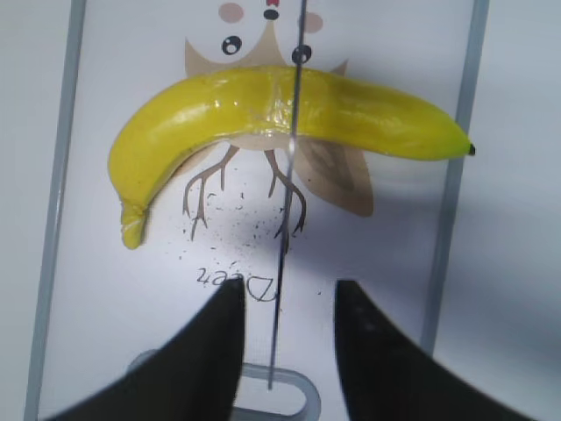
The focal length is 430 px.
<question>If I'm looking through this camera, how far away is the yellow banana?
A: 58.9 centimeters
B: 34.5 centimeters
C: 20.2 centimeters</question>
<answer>C</answer>
